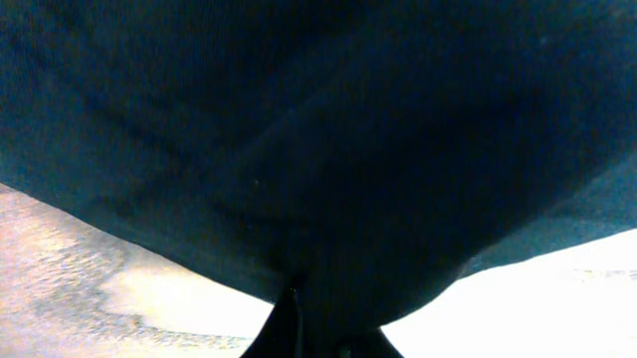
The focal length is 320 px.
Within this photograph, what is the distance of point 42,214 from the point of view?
0.09 metres

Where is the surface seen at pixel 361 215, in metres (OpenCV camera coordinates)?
(0.011, 0.010, 0.089)

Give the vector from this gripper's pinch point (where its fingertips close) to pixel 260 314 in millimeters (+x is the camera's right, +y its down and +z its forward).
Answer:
(-19, 9, 7)

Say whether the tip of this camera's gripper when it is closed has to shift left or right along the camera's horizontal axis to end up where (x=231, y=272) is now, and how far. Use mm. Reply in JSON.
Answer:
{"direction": "left", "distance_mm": 26}

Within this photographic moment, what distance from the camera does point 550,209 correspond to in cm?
8.6

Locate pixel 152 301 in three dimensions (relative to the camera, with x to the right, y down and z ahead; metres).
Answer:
(-0.052, 0.038, 0.099)

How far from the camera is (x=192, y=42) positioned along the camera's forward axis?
0.221 ft

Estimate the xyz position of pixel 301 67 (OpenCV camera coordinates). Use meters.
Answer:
(-0.005, -0.026, 0.073)

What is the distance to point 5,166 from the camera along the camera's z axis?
7.7 centimetres

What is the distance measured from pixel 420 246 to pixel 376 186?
0.02 m

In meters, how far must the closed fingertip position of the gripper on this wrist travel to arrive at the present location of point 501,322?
0.07

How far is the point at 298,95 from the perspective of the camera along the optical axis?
0.08m

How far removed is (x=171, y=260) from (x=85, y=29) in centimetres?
6.1

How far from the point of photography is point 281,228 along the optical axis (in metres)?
0.09

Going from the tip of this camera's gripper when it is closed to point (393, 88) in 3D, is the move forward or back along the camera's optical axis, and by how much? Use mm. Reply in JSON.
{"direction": "back", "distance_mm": 19}

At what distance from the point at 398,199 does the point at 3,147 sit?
97mm

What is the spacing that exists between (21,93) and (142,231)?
0.04m

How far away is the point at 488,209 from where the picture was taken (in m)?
0.09

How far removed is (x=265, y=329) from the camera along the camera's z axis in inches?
2.56

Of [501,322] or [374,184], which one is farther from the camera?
[501,322]

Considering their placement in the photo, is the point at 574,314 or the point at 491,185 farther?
the point at 574,314

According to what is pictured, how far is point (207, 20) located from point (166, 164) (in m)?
0.04

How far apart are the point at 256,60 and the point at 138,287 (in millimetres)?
76

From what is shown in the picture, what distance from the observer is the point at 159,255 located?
0.09 meters
